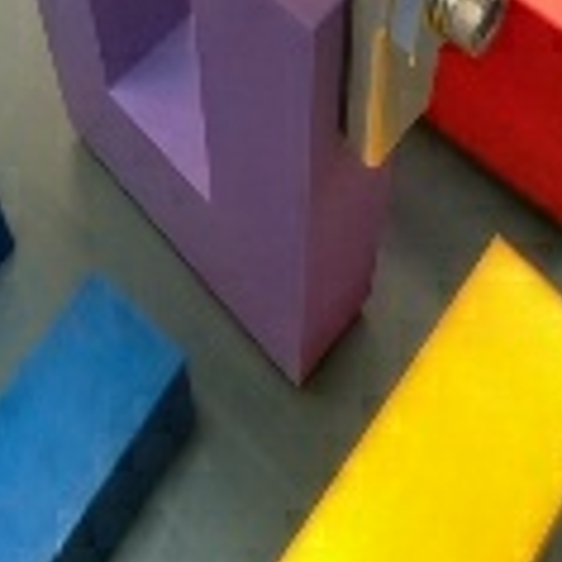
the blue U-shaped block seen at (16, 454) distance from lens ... 16.5 centimetres
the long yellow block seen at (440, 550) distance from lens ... 15.2 centimetres
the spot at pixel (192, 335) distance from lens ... 21.0 centimetres
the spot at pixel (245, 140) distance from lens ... 15.9 centimetres
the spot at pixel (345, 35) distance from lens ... 13.1 centimetres
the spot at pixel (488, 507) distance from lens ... 15.5 centimetres
